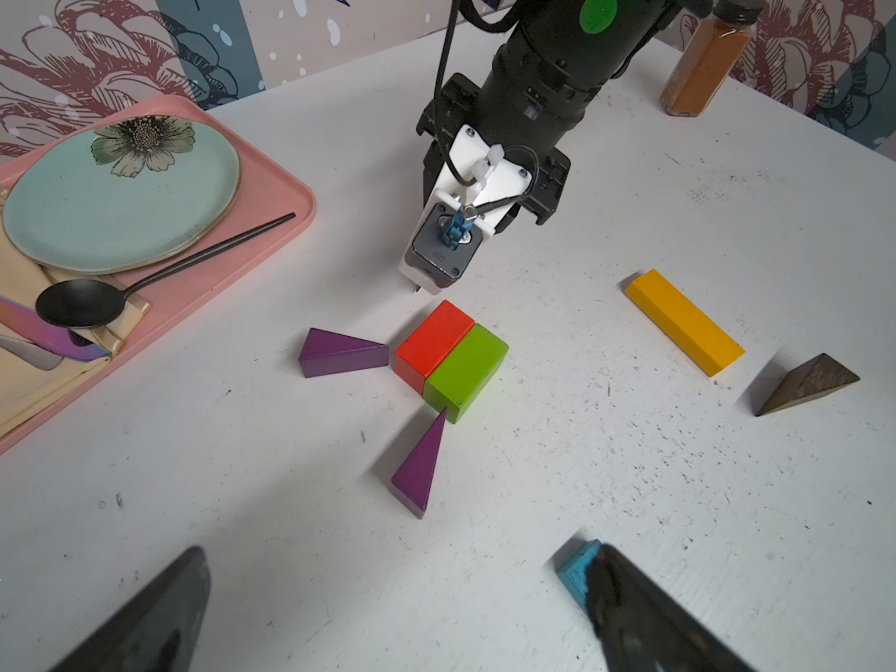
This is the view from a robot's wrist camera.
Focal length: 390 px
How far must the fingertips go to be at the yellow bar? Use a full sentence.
The gap between the jaw tips and the yellow bar is about 32.3 cm.
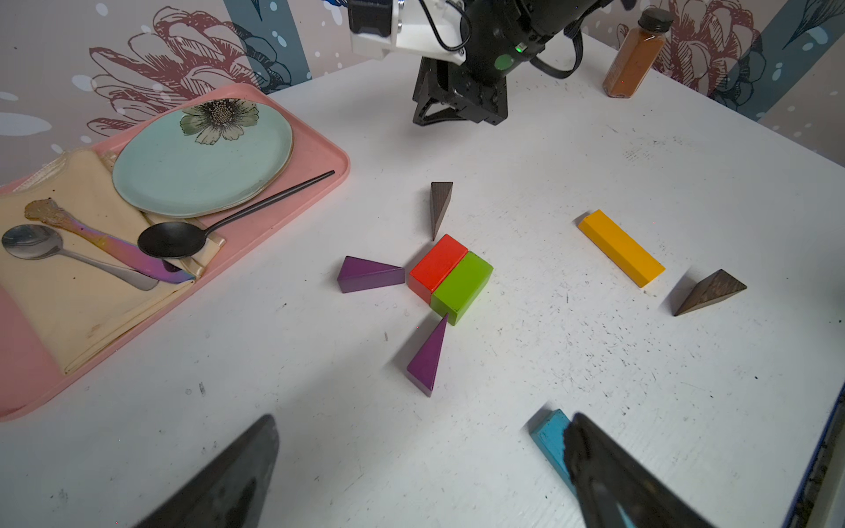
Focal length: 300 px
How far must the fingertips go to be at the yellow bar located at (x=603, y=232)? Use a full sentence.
The gap between the jaw tips and the yellow bar is about 32.7 cm.
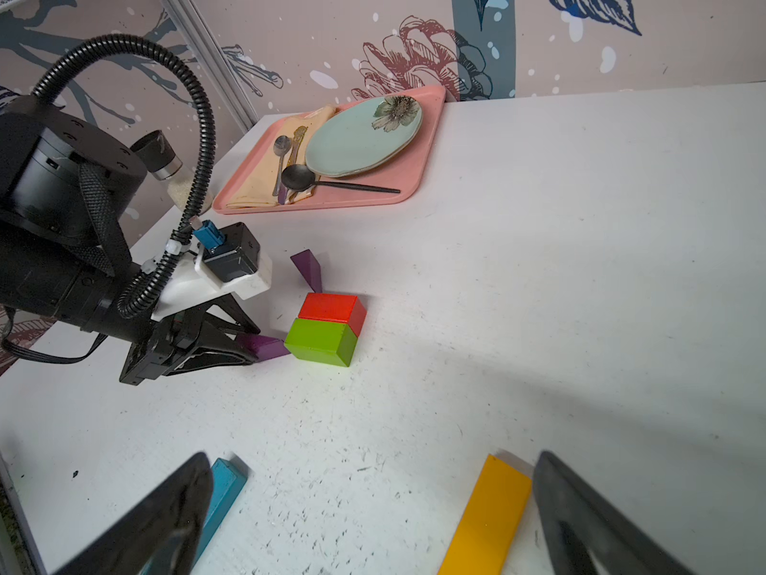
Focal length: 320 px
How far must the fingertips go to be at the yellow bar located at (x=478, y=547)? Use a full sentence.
The gap between the jaw tips and the yellow bar is about 15.0 cm.
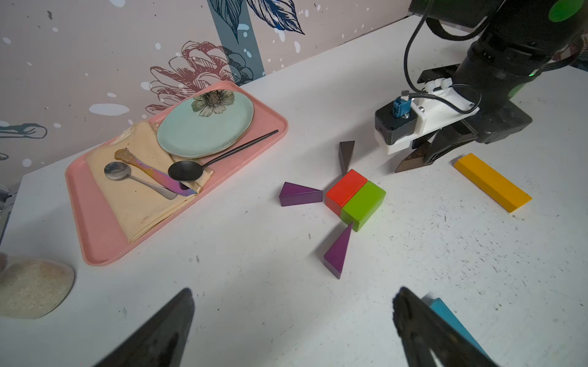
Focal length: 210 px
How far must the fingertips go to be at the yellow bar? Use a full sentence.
The gap between the jaw tips and the yellow bar is about 34.7 cm.
